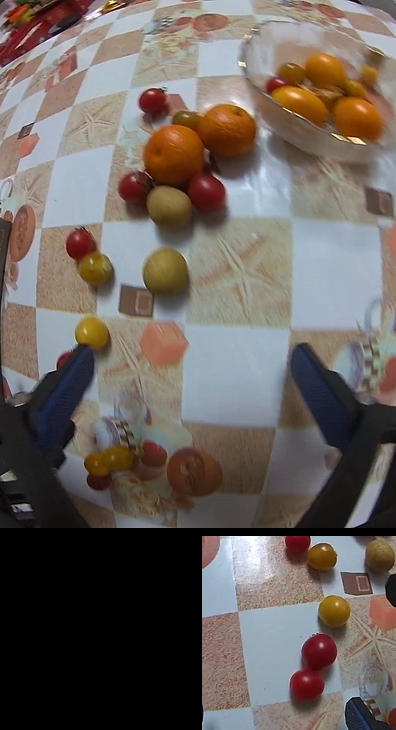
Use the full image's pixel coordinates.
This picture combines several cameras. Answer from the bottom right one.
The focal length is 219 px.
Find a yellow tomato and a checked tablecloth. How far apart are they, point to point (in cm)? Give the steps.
Yellow tomato: pixel (333, 610), depth ≈ 13.5 cm
Checked tablecloth: pixel (257, 626), depth ≈ 14.9 cm
Offset in the image plane ≈ 5.0 cm
Depth offset = 14.9 - 13.5 = 1.4 cm
Straight-line distance = √(offset in the image plane² + depth offset²) = √(5.0² + 1.4²) = 5.2 cm
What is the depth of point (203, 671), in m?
0.142
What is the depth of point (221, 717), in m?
0.137
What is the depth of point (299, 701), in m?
0.140
